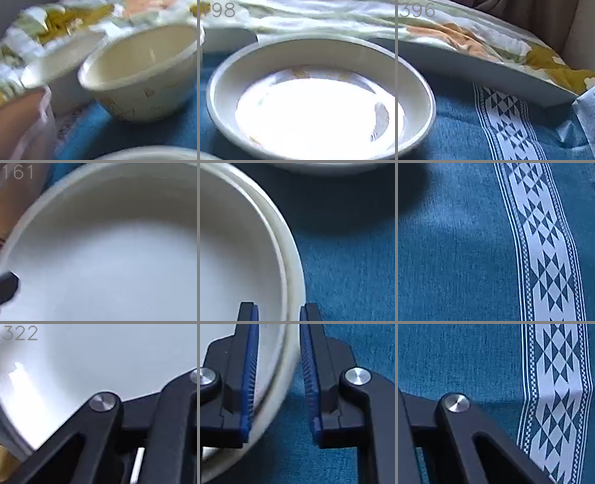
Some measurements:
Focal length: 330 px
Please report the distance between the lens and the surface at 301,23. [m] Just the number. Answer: 0.692
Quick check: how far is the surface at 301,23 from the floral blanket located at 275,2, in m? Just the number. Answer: 0.151
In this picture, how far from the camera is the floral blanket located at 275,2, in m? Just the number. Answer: 0.744
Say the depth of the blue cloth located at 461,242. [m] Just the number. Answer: 0.194
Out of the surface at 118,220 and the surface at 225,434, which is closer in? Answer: surface at 225,434
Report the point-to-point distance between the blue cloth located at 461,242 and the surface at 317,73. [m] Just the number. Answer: 0.191
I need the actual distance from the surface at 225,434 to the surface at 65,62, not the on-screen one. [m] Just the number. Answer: 0.427
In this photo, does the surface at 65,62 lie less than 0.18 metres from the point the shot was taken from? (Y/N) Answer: N.
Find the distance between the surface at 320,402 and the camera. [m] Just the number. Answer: 0.075
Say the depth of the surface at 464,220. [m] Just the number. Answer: 0.202
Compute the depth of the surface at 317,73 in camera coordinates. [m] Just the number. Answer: 0.269
